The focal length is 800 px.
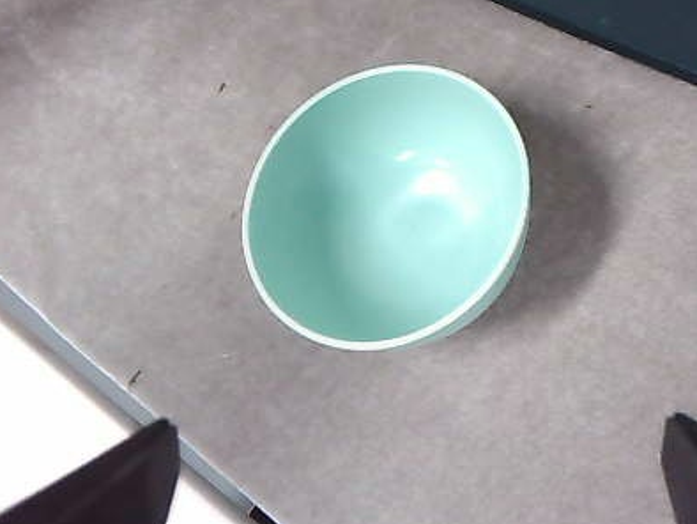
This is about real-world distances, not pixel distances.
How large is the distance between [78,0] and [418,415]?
340 millimetres

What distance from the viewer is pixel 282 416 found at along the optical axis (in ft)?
1.184

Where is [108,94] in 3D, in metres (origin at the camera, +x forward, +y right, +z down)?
(0.468, -0.135, -0.095)

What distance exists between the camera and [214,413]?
14.76 inches

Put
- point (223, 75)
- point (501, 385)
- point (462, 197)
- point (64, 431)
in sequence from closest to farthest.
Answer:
1. point (501, 385)
2. point (462, 197)
3. point (64, 431)
4. point (223, 75)

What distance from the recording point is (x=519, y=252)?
0.292 meters

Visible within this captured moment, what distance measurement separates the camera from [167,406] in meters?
0.386

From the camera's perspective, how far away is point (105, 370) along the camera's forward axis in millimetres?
407

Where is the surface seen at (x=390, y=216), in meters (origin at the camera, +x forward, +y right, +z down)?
(0.365, 0.019, -0.021)

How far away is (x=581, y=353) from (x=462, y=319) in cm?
5.9

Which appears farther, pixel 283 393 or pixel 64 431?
pixel 64 431

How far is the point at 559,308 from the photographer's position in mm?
324

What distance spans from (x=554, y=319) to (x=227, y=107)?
212 millimetres

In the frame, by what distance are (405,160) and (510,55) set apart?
72 millimetres

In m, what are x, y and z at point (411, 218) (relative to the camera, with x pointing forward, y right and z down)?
(0.361, 0.029, -0.020)

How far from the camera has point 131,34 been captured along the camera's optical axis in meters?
0.476

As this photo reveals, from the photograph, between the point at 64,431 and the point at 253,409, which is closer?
the point at 253,409

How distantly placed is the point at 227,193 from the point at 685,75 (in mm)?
226

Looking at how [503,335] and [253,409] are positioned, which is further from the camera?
[253,409]

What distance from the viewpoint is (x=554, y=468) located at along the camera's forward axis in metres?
0.306

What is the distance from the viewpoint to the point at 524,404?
0.318 metres

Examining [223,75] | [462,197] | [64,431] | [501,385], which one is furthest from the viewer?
[223,75]

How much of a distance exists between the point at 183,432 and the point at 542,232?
188mm
